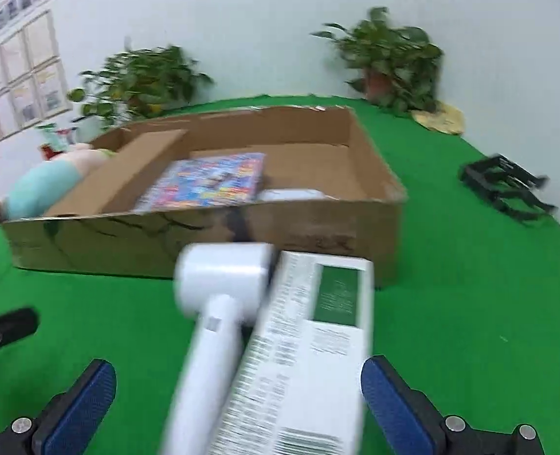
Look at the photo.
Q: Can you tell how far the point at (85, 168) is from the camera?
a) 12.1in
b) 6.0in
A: a
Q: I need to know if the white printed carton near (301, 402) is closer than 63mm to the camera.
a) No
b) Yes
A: a
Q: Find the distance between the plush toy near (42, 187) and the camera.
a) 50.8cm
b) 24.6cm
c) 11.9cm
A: b
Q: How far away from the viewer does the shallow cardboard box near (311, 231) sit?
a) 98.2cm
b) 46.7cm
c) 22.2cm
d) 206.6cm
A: c
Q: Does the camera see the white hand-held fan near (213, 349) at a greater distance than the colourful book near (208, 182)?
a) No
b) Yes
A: a
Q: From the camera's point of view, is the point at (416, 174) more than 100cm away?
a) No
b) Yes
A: a
